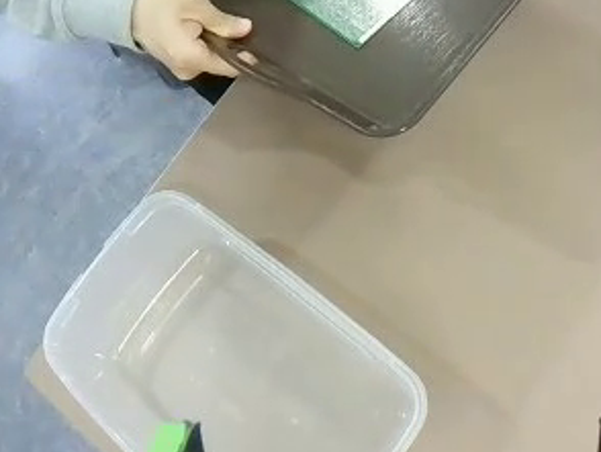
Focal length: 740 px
<question>Along the viewing direction, how far away is the spot at pixel 587,144?
(a) 69.1 centimetres (b) 222.2 centimetres (c) 150.6 centimetres (d) 102.0 centimetres</question>
<answer>(a) 69.1 centimetres</answer>
<question>Find which of the spot at pixel 274,189 and the spot at pixel 33,166 lies farther from the camera.
(a) the spot at pixel 33,166 (b) the spot at pixel 274,189</question>
<answer>(a) the spot at pixel 33,166</answer>
<question>Estimate how far from the lens the spot at pixel 442,160 is.
(a) 274.1 centimetres (b) 141.1 centimetres (c) 72.6 centimetres</question>
<answer>(c) 72.6 centimetres</answer>
<question>Where along the depth axis is the spot at pixel 561,97, counting from the camera?
(a) 71.4 centimetres (b) 33.1 centimetres</question>
<answer>(a) 71.4 centimetres</answer>
<question>Please estimate how far the spot at pixel 587,144 lies from the spot at pixel 33,166.
(a) 269.6 centimetres (b) 160.7 centimetres</question>
<answer>(b) 160.7 centimetres</answer>
<question>Depth reading at the spot at pixel 321,336?
(a) 40.7 centimetres (b) 70.1 centimetres</question>
<answer>(b) 70.1 centimetres</answer>
<question>how far away is the spot at pixel 319,211 from the camera in this shot
(a) 74.2 centimetres (b) 37.3 centimetres</question>
<answer>(a) 74.2 centimetres</answer>
